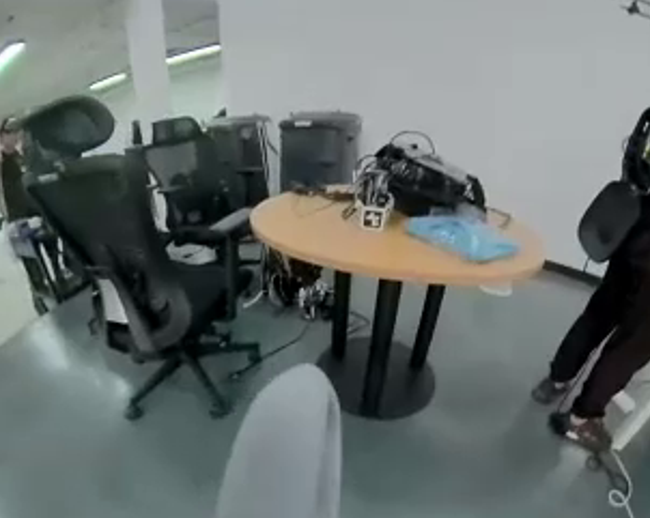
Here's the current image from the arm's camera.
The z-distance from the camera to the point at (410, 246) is 35 in.
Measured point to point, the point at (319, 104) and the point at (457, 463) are 127 in apart.
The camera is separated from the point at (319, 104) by 128 in.
